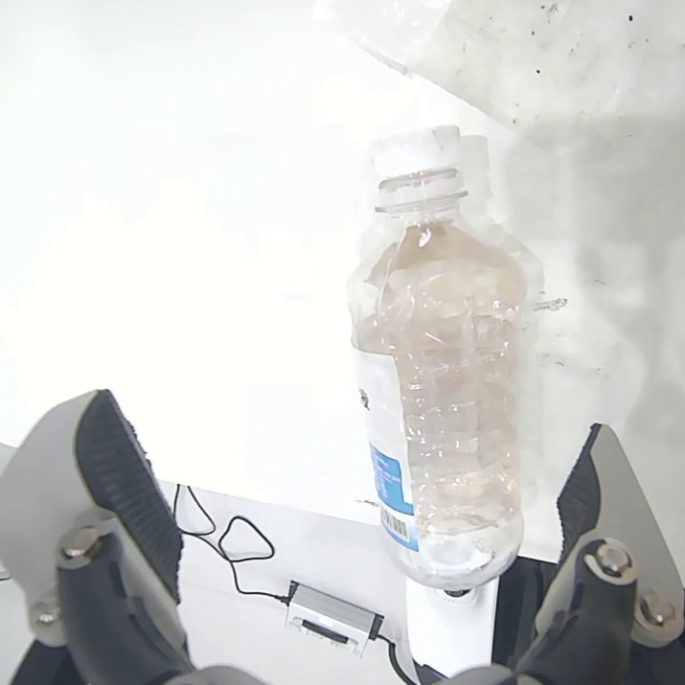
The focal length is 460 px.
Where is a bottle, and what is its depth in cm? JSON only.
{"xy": [436, 301], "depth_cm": 15.4}
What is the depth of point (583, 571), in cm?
8.2
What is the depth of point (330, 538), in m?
1.24
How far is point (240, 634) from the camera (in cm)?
152.1
